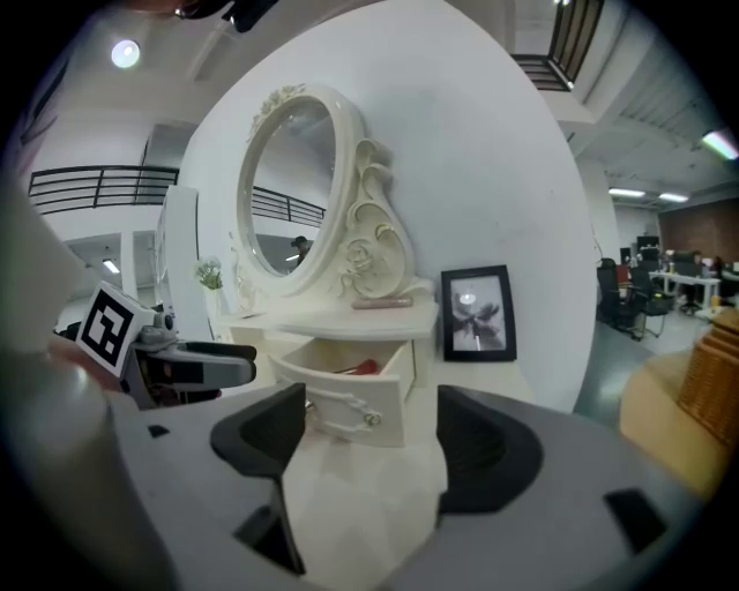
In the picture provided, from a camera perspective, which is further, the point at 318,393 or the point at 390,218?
the point at 390,218

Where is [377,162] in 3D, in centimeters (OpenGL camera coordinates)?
(1.4, 26.8, -28.9)

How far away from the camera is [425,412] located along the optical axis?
6.55 inches

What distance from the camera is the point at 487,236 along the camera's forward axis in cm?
25.3

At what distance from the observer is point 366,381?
0.121 m

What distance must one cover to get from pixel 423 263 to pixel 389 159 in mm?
229

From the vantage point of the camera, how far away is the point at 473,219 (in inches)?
10.21

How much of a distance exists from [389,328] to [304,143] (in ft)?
1.807

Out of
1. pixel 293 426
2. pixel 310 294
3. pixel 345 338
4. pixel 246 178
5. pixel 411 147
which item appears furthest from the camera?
pixel 246 178

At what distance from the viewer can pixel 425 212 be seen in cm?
29.5

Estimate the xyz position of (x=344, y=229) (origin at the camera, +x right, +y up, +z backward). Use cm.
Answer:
(-5.0, 13.8, -32.9)

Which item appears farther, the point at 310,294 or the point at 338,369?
the point at 310,294

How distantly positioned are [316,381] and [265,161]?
2.426 feet

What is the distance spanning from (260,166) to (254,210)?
0.171 m

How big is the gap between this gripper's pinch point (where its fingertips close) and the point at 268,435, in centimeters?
6.4

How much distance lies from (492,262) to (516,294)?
2.72 inches

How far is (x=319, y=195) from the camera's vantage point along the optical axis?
38.1 centimetres

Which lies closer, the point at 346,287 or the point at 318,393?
the point at 318,393

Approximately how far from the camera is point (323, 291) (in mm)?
384

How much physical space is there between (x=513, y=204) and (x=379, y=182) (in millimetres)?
242

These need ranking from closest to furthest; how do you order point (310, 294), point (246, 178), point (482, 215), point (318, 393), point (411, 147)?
point (318, 393) → point (482, 215) → point (411, 147) → point (310, 294) → point (246, 178)

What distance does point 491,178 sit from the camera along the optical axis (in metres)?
0.231

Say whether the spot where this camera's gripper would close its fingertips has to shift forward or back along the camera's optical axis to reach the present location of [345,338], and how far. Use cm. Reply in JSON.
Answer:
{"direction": "forward", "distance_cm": 9.3}

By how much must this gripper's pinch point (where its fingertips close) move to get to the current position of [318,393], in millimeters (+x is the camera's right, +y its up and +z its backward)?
(-38, -29, -30)

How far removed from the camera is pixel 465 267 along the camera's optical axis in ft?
0.908

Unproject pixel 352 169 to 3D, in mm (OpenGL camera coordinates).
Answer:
(-33, 248, -286)

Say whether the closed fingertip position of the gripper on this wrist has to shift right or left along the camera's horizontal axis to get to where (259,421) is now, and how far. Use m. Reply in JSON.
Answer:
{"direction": "left", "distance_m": 0.033}
